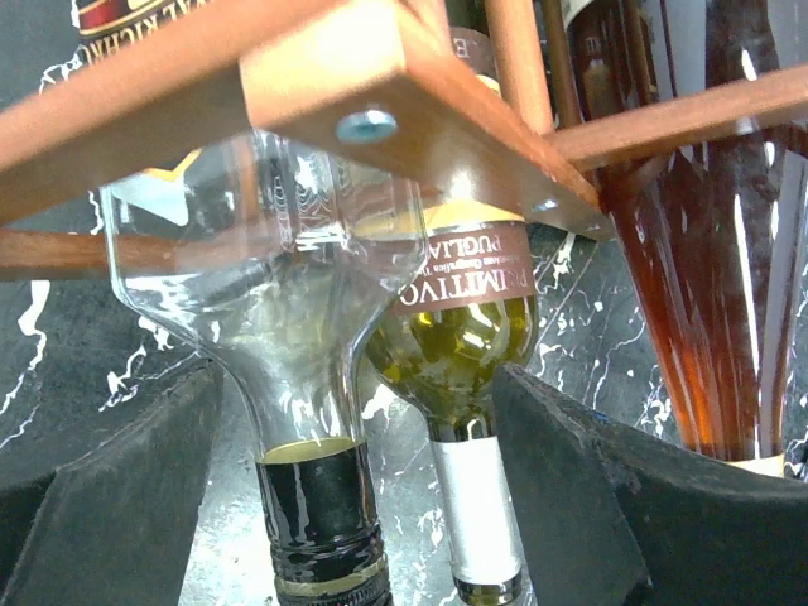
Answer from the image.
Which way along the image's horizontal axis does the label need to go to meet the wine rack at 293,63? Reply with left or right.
Left.
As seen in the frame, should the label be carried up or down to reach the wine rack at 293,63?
Up.
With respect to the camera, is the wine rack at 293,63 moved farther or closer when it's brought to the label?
Farther.
